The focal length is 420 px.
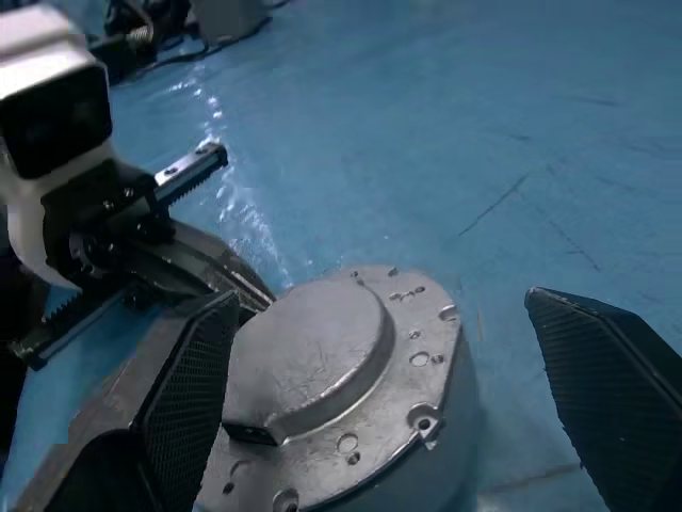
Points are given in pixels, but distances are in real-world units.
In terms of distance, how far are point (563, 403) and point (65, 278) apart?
0.173 meters

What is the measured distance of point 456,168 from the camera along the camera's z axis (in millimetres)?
252

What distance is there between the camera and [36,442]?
17.8 centimetres

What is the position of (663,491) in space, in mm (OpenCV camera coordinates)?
(50, 35, 63)

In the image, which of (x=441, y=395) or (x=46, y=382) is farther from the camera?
(x=46, y=382)

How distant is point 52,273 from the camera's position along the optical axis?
0.161m

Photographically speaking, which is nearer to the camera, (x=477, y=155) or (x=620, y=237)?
(x=620, y=237)

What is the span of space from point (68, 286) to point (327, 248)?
119mm

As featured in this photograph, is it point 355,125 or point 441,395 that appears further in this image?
point 355,125

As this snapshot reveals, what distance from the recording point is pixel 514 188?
22.6 cm

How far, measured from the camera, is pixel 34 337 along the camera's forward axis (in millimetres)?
158

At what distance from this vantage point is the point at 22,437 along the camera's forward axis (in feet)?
0.603

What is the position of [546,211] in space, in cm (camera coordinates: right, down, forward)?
(10.4, -2.3, 20.7)

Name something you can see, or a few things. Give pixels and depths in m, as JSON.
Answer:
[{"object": "housing", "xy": [448, 428], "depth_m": 0.100}]

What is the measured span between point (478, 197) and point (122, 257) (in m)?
0.177

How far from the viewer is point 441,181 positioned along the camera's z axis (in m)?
0.245

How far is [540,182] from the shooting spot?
0.224m

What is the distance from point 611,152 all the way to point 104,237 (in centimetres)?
25.6
